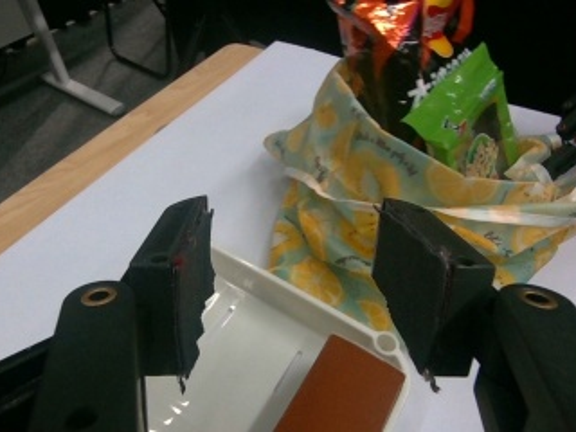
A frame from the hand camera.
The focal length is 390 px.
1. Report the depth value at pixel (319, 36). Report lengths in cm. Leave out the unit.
145.5
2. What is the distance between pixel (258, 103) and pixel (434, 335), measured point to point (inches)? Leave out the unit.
18.2
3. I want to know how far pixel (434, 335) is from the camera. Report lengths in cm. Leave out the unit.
8.0
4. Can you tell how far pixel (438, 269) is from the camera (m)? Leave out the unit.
0.078
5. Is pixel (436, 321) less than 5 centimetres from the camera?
No.
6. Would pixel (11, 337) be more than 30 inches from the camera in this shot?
No.
